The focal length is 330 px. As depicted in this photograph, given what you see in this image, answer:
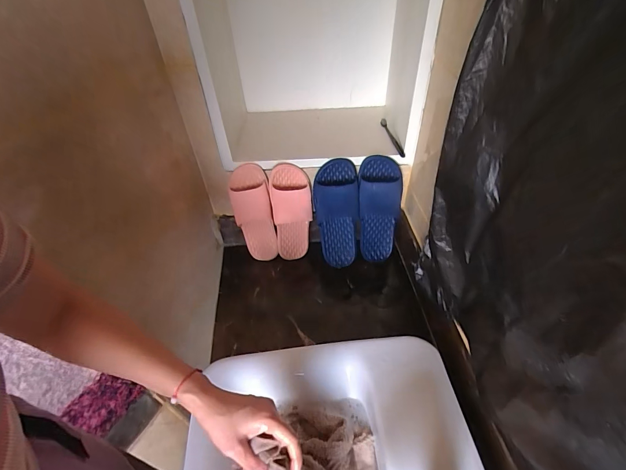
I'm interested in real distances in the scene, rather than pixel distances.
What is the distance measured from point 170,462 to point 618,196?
56.65 inches

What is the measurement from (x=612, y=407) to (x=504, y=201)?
8.87 inches

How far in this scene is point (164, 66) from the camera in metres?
0.644

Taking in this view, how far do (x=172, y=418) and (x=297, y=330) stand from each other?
830 mm

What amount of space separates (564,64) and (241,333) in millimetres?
710

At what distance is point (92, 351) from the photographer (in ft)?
1.299

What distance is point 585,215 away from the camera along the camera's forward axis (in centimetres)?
27.4

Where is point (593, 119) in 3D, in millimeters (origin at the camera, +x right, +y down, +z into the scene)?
(236, -97, 280)

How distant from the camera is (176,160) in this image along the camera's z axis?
0.818m

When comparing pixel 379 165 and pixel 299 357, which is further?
pixel 379 165

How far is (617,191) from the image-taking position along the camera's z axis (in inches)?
9.71

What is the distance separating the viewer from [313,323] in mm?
810

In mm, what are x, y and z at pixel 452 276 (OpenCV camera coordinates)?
(250, 75, 596)

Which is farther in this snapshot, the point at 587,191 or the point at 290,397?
the point at 290,397

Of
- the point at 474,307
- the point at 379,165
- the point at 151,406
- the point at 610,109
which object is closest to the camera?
the point at 610,109

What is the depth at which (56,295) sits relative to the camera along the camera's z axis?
0.378 m

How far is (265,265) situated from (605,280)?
754 mm

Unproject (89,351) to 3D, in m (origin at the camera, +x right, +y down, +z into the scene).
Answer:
(-0.265, 0.139, 0.396)

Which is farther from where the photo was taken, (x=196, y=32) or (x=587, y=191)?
(x=196, y=32)

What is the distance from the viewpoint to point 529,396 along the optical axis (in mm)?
371

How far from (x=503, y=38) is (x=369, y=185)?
440 mm

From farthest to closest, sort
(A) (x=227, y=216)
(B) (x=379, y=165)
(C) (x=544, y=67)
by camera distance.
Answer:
1. (A) (x=227, y=216)
2. (B) (x=379, y=165)
3. (C) (x=544, y=67)

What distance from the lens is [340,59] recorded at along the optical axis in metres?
0.942
